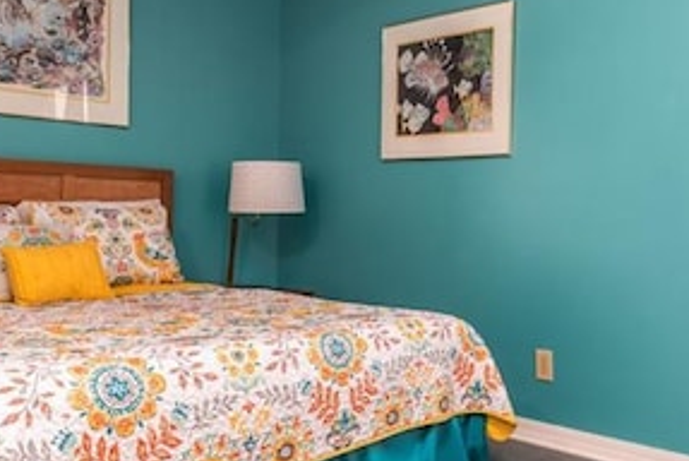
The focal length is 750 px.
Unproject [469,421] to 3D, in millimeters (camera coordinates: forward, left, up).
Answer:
(2533, -434, -653)

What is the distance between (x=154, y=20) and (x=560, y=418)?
290 cm

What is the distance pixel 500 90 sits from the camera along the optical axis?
10.9 ft

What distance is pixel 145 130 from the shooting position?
4108mm

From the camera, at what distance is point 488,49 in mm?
3387

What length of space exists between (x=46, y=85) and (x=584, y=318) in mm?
2735

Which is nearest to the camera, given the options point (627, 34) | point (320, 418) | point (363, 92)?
point (320, 418)

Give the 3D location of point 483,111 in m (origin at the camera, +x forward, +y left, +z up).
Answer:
(3.42, -0.65, 0.55)

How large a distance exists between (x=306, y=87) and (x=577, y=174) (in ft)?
6.31

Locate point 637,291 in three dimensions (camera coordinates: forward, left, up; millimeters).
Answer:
(2848, -1159, -241)

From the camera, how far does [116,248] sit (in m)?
3.44

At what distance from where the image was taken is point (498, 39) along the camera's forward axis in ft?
10.9

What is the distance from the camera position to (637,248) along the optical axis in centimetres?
284

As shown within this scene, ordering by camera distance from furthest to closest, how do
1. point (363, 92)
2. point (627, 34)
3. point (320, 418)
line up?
point (363, 92) > point (627, 34) > point (320, 418)

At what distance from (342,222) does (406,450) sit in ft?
6.64

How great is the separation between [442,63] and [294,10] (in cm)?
132

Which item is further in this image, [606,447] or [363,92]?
[363,92]

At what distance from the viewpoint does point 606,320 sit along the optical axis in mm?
2950

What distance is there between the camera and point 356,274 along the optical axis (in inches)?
162

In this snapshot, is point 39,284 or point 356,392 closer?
point 356,392

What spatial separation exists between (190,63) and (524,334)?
93.3 inches

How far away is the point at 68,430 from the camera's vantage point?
1.63m
